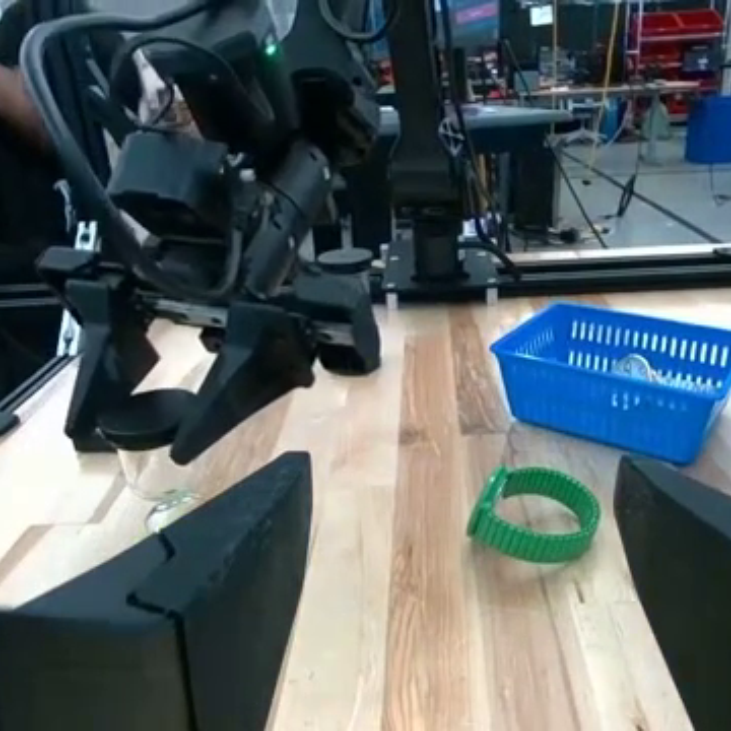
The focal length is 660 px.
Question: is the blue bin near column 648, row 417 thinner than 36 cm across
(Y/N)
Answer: Y

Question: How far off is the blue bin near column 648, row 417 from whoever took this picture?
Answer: Maybe 41.5 cm.

